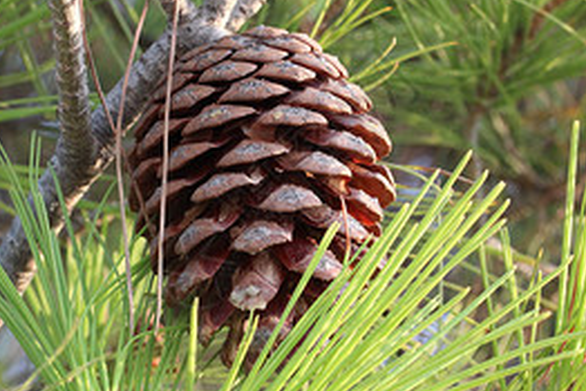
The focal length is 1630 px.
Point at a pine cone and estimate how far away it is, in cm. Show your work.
Pixel: (256, 179)
Edge pixels: (229, 363), (287, 32)
Size in the image = sqrt((287 - 229)^2 + (363 - 32)^2) = 336 px
Physical size ≈ 9.0 cm
Depth = focal length * physical size / size in the image = 1630 * 9.0 / 336 = 43.7 cm
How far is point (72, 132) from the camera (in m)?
0.463
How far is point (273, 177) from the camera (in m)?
0.439
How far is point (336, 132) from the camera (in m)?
0.441
